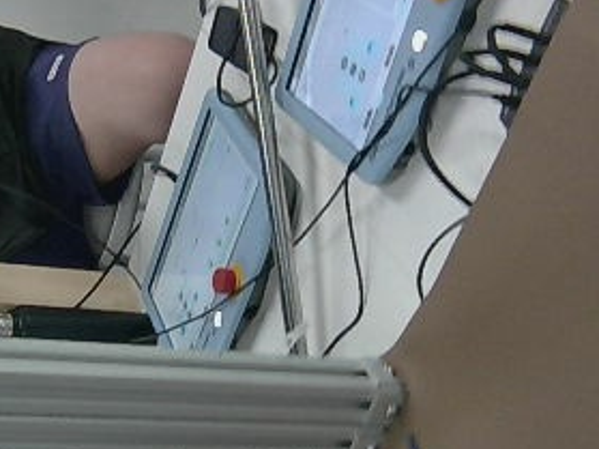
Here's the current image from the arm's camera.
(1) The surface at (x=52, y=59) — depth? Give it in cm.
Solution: Depth: 149.5 cm.
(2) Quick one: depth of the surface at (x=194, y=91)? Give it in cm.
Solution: It's about 123.7 cm away.
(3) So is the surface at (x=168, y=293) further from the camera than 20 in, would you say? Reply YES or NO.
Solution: YES
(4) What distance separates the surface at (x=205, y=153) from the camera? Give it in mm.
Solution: 1126 mm.
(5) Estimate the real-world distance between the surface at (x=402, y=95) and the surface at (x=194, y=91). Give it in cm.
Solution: The distance is about 48.6 cm.
